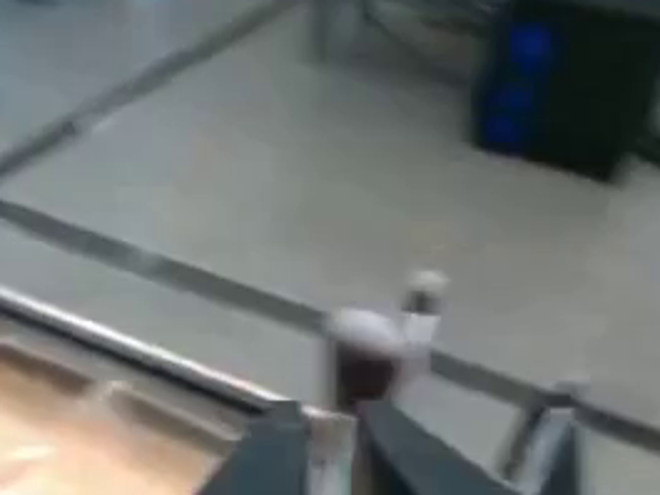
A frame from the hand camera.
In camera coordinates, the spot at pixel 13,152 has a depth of 2.13 meters.
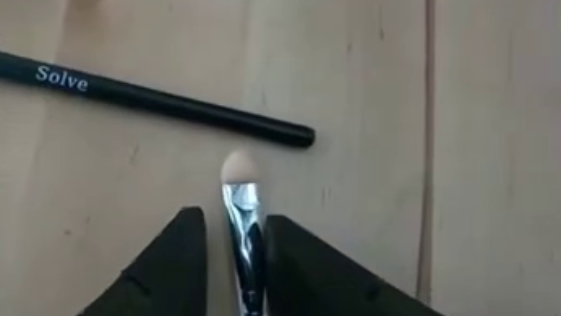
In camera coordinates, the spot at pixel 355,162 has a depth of 0.12 meters.
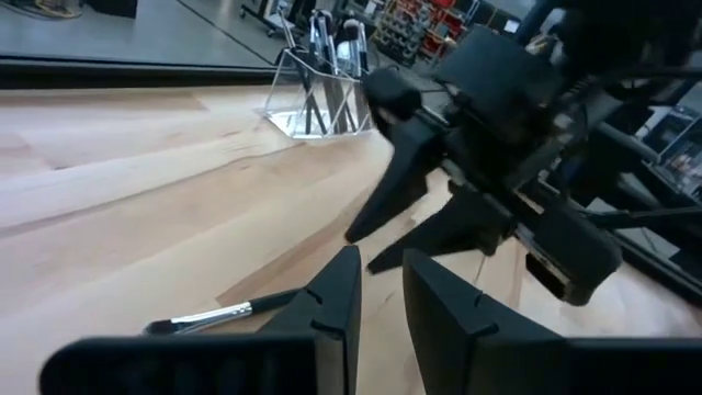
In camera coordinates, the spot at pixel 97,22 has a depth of 2.42 meters.
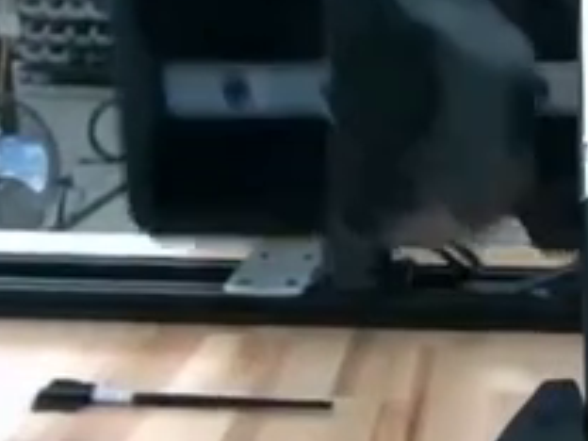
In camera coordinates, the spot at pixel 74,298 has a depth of 0.63 meters.
